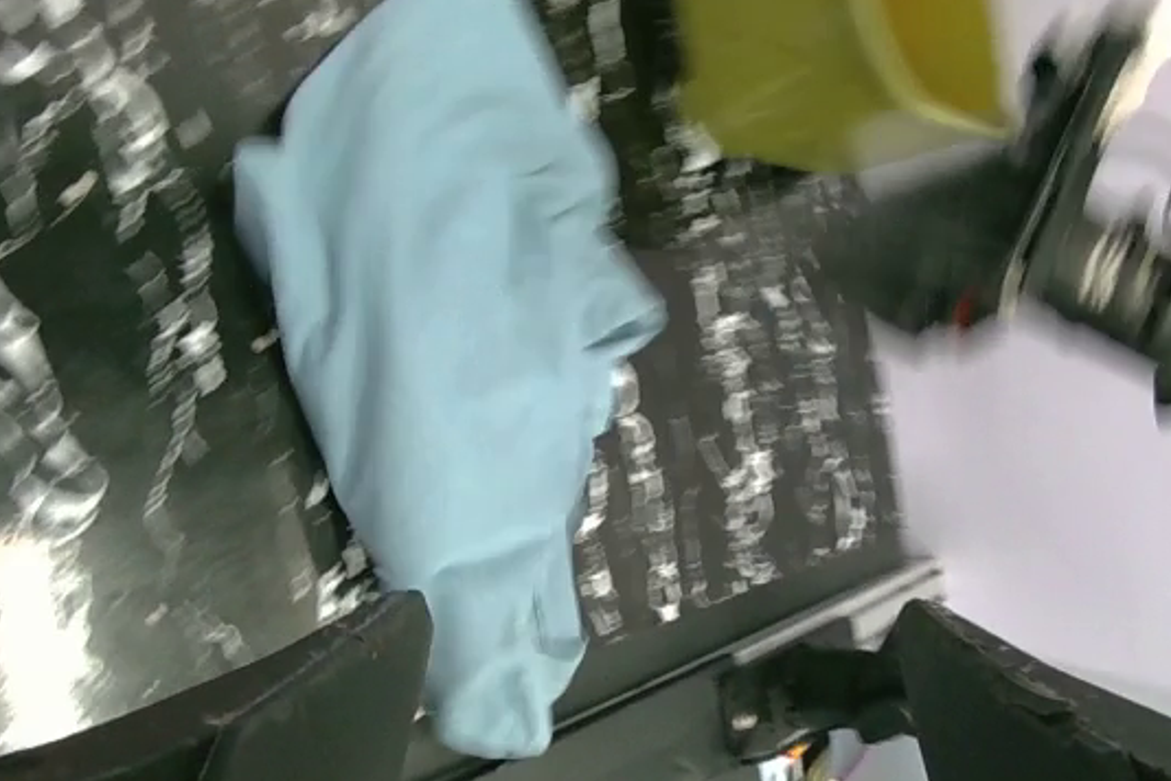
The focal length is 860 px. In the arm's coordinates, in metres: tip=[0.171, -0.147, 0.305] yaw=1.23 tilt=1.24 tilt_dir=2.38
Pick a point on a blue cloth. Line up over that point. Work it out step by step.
Blue cloth: pixel (463, 308)
Spot straight below the gripper: (103, 628)
Offset right in the image ≈ 0.138 m
Offset up in the image ≈ 0.171 m
Image right, in the arm's axes = (cos(yaw), sin(yaw)) = (cos(1.23), sin(1.23)) = (0.334, 0.942)
Image up, in the arm's axes = (-sin(yaw), cos(yaw)) = (-0.942, 0.334)
Move = offset right × image right + offset up × image up = 0.138 × (0.334, 0.942) + 0.171 × (-0.942, 0.334) = (-0.115, 0.187) m
New position = tip + move = (0.171, -0.147) + (-0.115, 0.187) = (0.056, 0.040) m
Distance to move = √((-0.115)² + 0.187²) = 0.220 m
Lined up before moving (within 0.02 m)? 0.220 ≥ 0.02, so no
